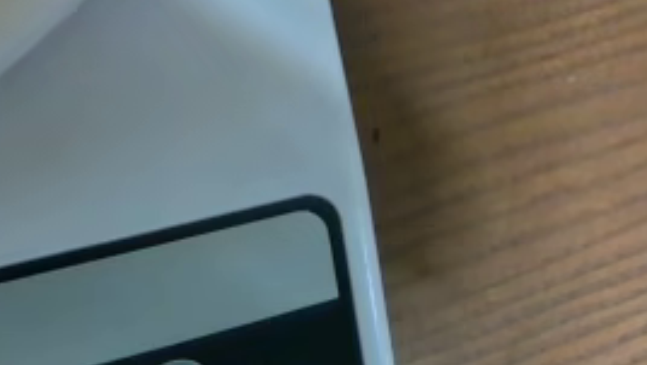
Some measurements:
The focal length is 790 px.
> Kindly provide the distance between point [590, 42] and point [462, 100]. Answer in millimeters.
30 mm
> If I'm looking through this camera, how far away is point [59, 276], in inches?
3.7 in
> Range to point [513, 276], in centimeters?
14.3 cm
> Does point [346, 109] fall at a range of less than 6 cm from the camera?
No
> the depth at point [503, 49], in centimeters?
14.2 cm
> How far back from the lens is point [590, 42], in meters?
0.149 m
